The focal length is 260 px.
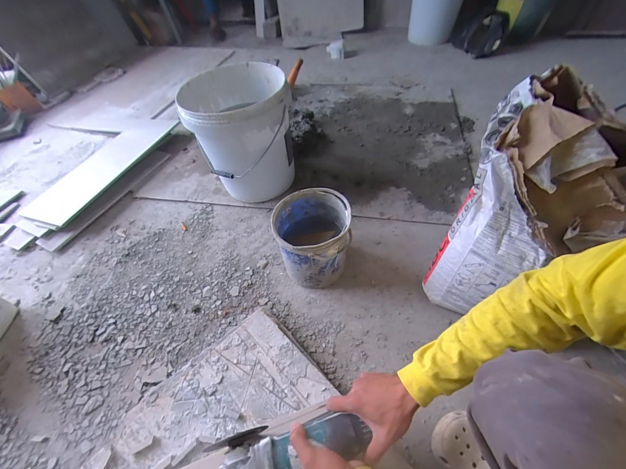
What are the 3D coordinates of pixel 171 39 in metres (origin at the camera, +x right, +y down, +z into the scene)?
(-0.965, -1.333, 1.799)

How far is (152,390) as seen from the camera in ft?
1.76

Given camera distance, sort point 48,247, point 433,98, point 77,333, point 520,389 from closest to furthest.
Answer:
point 520,389
point 77,333
point 48,247
point 433,98

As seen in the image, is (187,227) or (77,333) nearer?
(77,333)

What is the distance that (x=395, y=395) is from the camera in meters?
0.38

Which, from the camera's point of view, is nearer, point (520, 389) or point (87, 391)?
point (520, 389)

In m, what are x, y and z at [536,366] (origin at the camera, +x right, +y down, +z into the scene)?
(0.183, 0.109, 0.216)

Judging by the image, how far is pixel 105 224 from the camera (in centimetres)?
85.9

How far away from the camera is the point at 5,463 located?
50.7cm

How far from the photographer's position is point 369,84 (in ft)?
4.21

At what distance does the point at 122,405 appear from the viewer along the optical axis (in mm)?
555

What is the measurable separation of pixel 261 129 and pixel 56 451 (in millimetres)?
794

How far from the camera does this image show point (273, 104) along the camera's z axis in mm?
634

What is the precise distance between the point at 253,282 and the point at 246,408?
0.953 feet

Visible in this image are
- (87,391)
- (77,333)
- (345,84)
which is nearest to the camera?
(87,391)

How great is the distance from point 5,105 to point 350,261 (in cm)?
173.3

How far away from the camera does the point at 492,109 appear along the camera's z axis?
3.594 feet

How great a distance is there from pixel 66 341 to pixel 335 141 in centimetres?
99.6

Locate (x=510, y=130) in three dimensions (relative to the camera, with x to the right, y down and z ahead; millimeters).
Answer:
(269, -143, 360)

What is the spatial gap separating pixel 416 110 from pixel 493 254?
0.84 meters

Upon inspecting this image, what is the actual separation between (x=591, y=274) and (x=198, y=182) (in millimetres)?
987

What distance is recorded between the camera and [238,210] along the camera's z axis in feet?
2.83

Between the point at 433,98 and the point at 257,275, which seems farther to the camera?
the point at 433,98
